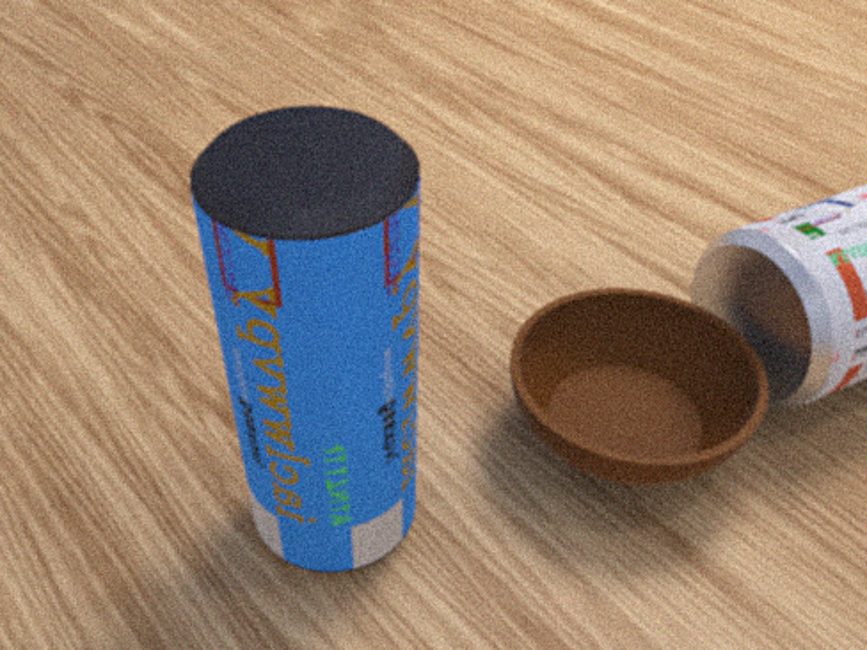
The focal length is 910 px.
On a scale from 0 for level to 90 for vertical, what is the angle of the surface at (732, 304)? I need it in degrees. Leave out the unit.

90

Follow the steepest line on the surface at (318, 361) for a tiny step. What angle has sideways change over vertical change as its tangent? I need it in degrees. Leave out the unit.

0

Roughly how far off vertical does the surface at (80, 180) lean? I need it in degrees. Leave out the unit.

90

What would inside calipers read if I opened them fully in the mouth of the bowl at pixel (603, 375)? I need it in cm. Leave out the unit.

8

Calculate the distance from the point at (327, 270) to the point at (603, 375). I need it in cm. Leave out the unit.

17

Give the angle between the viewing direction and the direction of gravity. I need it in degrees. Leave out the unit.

49

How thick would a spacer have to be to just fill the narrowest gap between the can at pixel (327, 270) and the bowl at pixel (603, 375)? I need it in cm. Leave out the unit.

4

